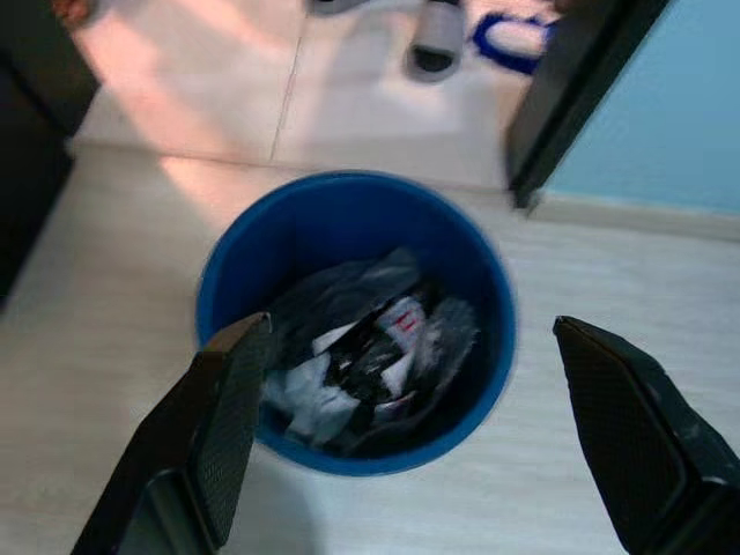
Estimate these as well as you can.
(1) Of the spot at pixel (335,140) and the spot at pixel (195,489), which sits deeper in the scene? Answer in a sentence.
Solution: Of the two, the spot at pixel (335,140) and the spot at pixel (195,489), the farther is the spot at pixel (335,140).
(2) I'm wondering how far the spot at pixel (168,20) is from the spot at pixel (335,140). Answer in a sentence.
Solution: The segment joining the spot at pixel (335,140) and the spot at pixel (168,20) has a length of 425 millimetres.
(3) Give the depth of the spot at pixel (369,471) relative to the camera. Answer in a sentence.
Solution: The spot at pixel (369,471) is at a depth of 396 millimetres.
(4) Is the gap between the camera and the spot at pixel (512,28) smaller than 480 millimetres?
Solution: No.
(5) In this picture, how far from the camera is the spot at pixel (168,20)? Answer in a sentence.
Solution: The distance from the camera to the spot at pixel (168,20) comes out to 905 millimetres.
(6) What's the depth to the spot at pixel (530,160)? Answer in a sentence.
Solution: From the lens, the spot at pixel (530,160) is about 728 millimetres away.
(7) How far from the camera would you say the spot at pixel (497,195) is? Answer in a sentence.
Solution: The camera is separated from the spot at pixel (497,195) by 812 millimetres.
